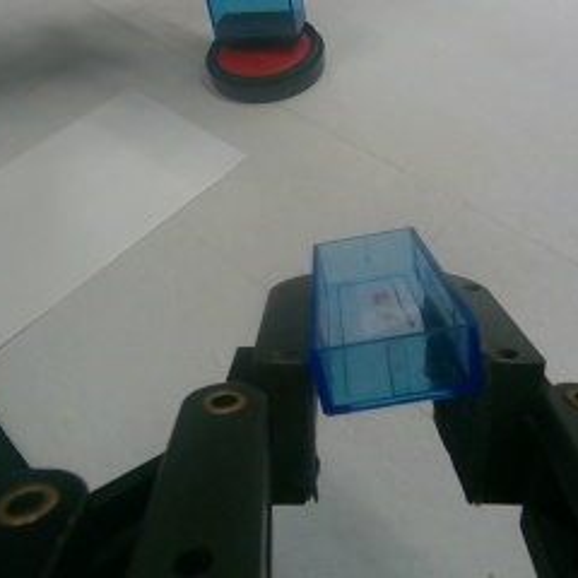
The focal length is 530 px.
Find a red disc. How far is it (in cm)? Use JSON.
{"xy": [254, 61], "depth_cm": 29.7}
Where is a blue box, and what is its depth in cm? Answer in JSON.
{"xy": [386, 355], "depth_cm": 7.6}
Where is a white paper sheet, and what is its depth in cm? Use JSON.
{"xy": [20, 237], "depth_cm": 25.2}
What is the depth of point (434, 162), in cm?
25.7
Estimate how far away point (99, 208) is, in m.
0.259
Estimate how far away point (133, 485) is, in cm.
6.4
